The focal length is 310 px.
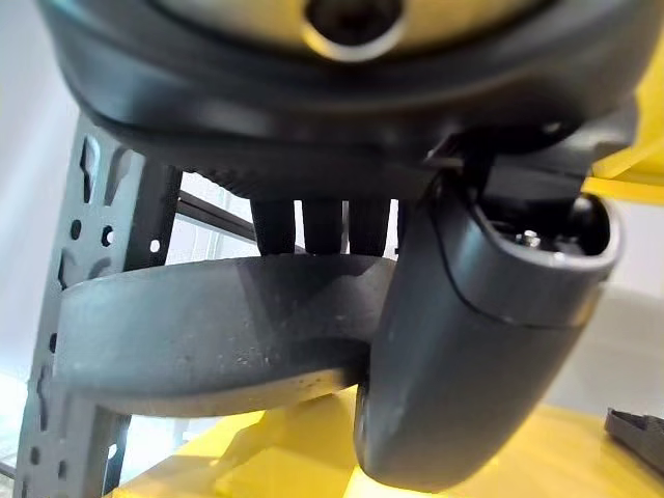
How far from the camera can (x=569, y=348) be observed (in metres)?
0.063

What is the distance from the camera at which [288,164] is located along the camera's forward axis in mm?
63

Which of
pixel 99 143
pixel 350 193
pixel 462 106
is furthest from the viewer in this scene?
pixel 99 143

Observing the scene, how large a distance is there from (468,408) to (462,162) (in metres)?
0.054

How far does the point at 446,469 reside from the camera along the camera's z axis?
0.086m

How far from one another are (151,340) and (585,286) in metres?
0.107

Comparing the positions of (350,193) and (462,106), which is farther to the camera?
(350,193)

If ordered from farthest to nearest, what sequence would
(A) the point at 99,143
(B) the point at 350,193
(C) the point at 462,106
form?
(A) the point at 99,143 → (B) the point at 350,193 → (C) the point at 462,106

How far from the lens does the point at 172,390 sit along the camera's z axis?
0.088 m

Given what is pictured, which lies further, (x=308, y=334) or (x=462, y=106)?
(x=308, y=334)

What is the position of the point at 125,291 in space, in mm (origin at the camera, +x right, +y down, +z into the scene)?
(-69, 9, 98)

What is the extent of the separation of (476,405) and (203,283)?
0.263ft

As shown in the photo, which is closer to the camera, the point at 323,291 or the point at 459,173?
the point at 459,173

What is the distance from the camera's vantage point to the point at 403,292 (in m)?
0.070

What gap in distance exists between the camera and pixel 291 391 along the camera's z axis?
0.092 metres

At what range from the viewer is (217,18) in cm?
4.4

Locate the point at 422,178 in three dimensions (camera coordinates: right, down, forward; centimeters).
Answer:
(1.6, -1.7, 6.6)

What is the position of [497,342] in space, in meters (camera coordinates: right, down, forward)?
(0.029, 0.016, 0.061)

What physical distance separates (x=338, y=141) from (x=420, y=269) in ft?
0.098

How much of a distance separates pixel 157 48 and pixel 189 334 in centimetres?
7.1

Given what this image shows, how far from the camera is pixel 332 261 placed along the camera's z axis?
0.340ft

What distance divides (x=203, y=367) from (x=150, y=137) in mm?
60

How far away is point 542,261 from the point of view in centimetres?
5.3
